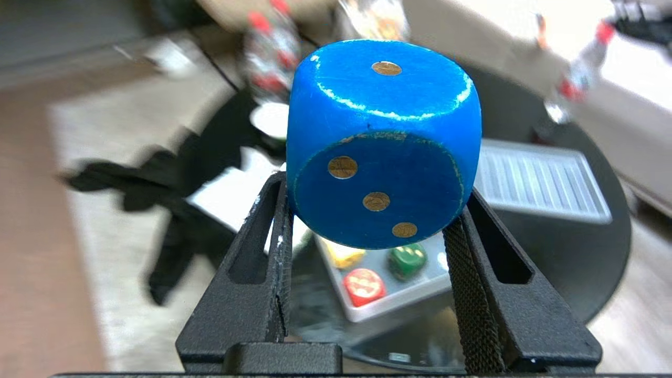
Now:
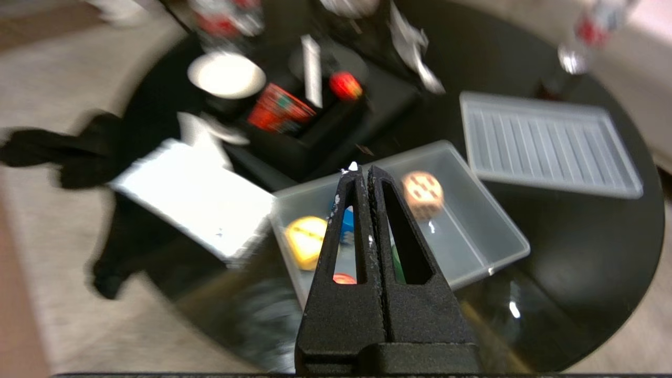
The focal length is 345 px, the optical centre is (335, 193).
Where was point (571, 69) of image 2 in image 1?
[556, 120]
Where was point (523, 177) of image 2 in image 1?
[512, 204]
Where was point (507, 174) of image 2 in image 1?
[499, 202]
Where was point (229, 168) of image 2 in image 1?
hidden
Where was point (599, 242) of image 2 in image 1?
[574, 257]
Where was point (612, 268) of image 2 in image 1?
[584, 278]
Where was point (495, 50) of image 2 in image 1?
[492, 103]
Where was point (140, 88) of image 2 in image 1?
[206, 129]
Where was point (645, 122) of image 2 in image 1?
[633, 165]
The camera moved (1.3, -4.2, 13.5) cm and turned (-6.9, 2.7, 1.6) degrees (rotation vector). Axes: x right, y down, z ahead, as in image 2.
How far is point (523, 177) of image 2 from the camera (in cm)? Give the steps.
Same point in image 1: (512, 204)
Lens distortion: small
With the camera's turn undone = (512, 204) rotated by (6.9, -2.7, -1.6) degrees = (492, 158)
Parallax in x = 492 − 523 = -31 px
Pixels from centre = 492 − 335 = 157 px
Depth = (focal length × move right − pixels from centre × move ahead) ÷ parallax = (345 × 1.3 − 157 × 13.5) ÷ (-31) = (448.5 − 2119.5) ÷ (-31) = -1671 ÷ (-31) = 53.9 cm
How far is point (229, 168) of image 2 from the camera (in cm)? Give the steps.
Same point in image 1: hidden, so can't triangulate
Estimated depth ≈ 51.7 cm
